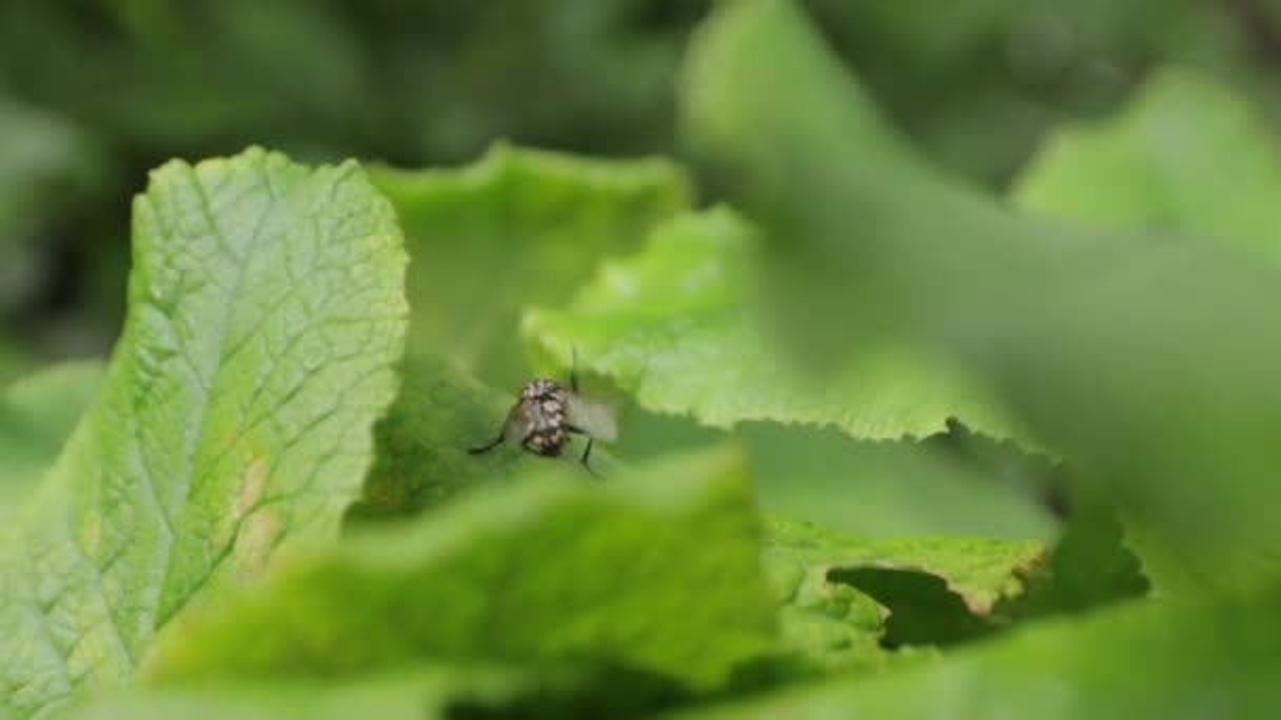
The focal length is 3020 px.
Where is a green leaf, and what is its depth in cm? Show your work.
Location: (517, 586)
Opposite edges: (159, 645), (757, 552)
Size in the image = √((757 − 159)² + (645 − 552)²) = 605 px
Real size ≈ 4.1 cm
Depth = focal length × real size / size in the image = 3020 × 4.1 / 605 = 20.5 cm
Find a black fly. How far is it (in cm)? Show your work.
Location: (553, 420)
Opposite edges: (468, 451), (612, 415)
Size in the image = √((612 − 468)² + (451 − 415)²) = 148 px
Real size ≈ 1.3 cm
Depth = focal length × real size / size in the image = 3020 × 1.3 / 148 = 26.5 cm
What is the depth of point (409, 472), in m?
0.24
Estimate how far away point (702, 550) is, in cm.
20.6
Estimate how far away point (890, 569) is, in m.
0.25
